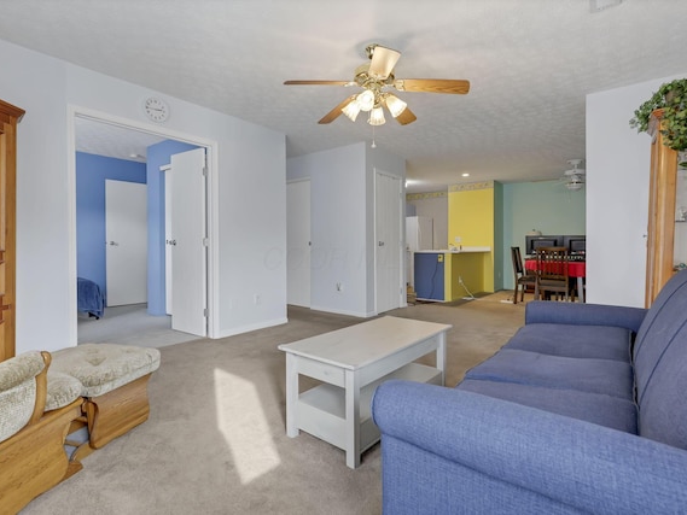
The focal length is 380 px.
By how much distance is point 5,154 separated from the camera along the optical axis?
6.27ft

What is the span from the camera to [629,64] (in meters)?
2.84

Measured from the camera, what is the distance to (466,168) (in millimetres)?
6580

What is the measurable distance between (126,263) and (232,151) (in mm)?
3398

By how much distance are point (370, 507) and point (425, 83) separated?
7.45 ft

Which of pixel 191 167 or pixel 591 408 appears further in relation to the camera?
pixel 191 167

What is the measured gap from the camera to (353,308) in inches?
202

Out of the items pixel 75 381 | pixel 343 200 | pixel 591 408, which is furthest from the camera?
pixel 343 200

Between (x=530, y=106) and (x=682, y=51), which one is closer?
(x=682, y=51)

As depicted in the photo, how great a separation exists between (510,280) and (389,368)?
7.40m

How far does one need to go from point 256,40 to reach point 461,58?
1.45 meters

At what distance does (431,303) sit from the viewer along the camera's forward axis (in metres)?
6.22

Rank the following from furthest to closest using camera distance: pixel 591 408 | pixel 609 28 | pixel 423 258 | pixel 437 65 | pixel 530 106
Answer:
pixel 423 258 → pixel 530 106 → pixel 437 65 → pixel 609 28 → pixel 591 408

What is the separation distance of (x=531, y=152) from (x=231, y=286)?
181 inches

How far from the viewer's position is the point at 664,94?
7.99ft

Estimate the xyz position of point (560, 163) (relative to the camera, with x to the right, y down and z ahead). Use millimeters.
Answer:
(3577, -1550, 6218)

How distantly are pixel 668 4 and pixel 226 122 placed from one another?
3.53 meters

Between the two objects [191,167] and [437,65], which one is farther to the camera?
[191,167]

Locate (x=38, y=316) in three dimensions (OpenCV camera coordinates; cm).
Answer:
(-216, 42, 262)

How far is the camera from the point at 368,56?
2612mm

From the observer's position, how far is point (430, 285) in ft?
21.3

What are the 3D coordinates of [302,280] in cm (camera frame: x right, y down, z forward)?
(-64, 36, 585)

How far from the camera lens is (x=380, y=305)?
5327 mm
